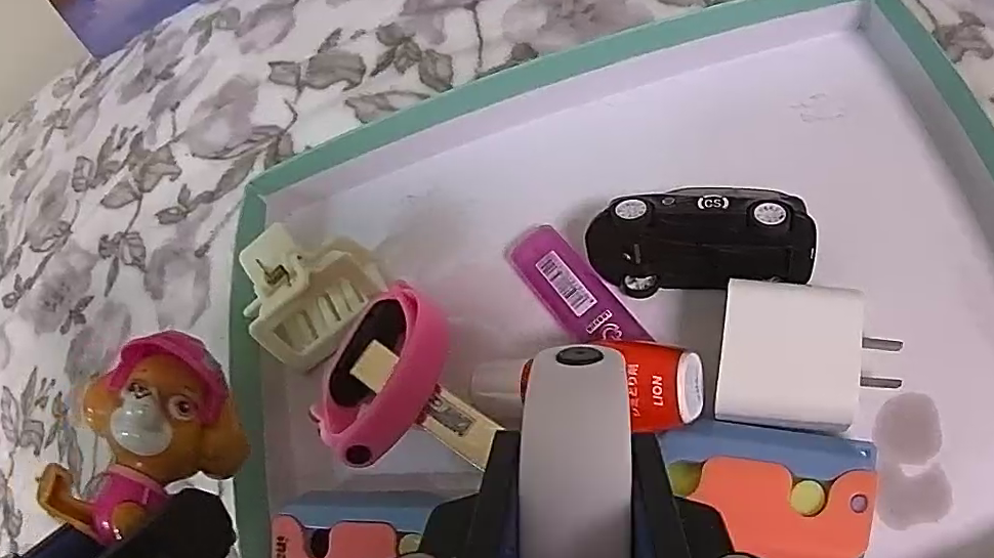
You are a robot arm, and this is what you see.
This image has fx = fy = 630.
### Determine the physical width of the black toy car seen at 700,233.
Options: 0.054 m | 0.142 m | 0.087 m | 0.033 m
0.033 m

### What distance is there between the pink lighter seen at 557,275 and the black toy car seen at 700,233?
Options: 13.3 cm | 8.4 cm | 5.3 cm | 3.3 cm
5.3 cm

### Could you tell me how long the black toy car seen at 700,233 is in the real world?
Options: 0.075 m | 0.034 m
0.075 m

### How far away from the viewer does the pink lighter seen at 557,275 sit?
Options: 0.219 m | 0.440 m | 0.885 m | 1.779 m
0.219 m

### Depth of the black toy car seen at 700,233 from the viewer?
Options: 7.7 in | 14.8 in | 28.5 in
7.7 in

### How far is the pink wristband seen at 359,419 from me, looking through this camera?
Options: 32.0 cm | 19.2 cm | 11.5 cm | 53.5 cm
19.2 cm

